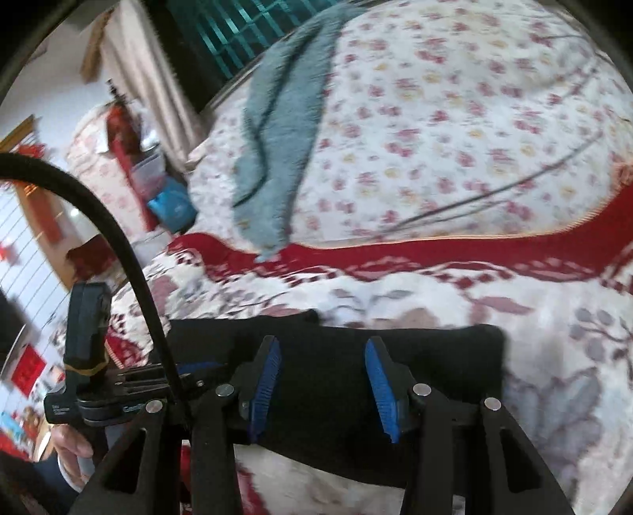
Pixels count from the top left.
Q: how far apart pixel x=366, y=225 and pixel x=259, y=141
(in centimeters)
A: 37.7 cm.
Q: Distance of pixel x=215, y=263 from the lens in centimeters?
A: 70.6 cm.
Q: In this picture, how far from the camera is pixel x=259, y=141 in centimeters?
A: 56.0 cm.
